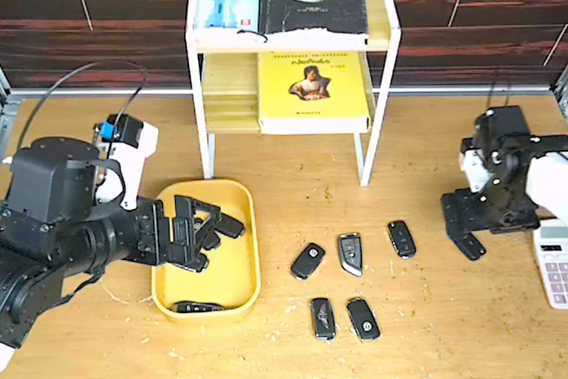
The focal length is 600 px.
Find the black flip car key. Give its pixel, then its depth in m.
(306, 262), 0.981 m
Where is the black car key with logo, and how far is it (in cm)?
(363, 319), 91.4 cm
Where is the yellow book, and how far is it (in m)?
(301, 90), 0.968 m
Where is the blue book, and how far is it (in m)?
(234, 6), 0.864 m
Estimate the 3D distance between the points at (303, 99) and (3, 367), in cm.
62.4
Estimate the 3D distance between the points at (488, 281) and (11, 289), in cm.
78.5
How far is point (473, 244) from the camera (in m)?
0.994
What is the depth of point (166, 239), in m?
0.593
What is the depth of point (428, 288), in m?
0.964
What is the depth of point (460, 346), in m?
0.906
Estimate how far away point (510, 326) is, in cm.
92.2
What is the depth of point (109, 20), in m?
1.115
